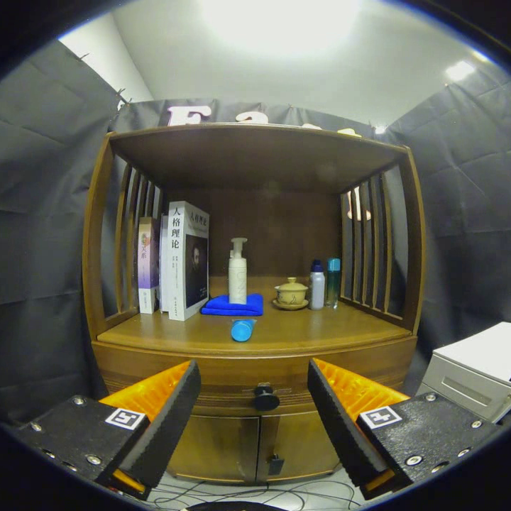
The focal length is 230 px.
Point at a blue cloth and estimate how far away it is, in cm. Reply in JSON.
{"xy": [219, 307], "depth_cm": 50.8}
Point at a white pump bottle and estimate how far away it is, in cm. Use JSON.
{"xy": [235, 263], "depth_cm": 55.5}
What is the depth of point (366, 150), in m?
0.35
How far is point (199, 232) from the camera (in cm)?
53.0
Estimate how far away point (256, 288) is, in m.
0.67
